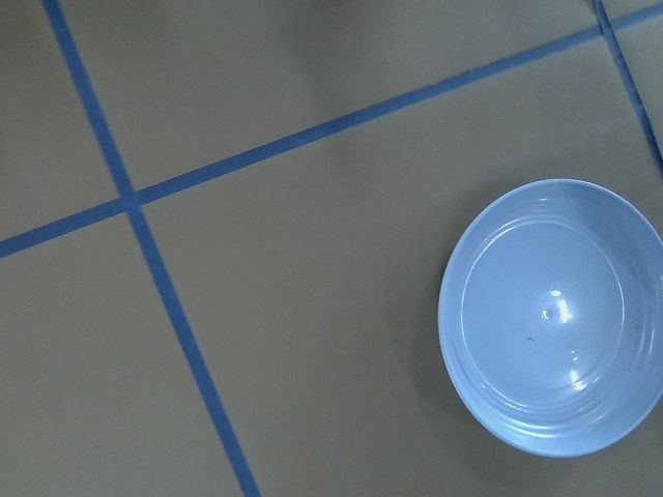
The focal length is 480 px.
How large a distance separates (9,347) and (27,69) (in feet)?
0.585

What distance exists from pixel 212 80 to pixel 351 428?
0.860 ft

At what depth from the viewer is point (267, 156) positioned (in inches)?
13.33

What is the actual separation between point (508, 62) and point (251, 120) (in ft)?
0.682

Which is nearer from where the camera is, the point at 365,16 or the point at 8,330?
the point at 8,330

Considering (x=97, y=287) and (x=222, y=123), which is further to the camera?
(x=222, y=123)

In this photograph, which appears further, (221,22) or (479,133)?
(479,133)

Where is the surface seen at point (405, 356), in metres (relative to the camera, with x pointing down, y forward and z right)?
(0.077, 0.352, 0.054)

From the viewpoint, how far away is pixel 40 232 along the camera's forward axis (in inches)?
12.09

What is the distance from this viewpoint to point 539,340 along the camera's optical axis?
14.40 inches

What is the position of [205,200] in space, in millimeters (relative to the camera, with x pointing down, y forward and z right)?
(-35, 329, -86)

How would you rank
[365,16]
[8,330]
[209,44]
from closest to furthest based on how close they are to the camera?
[8,330], [209,44], [365,16]

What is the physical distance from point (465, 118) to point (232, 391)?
264 mm

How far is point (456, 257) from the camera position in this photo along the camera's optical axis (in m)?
0.342

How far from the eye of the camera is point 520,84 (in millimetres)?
381

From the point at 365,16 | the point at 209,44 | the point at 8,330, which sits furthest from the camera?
the point at 365,16

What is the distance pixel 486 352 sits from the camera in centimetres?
35.7

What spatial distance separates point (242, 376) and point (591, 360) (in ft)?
0.862

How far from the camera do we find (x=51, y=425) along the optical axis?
0.302m

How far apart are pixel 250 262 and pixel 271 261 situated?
0.049 feet

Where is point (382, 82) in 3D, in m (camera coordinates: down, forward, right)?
(-0.126, 0.358, 0.038)

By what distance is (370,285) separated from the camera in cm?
34.9

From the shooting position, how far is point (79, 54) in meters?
0.318
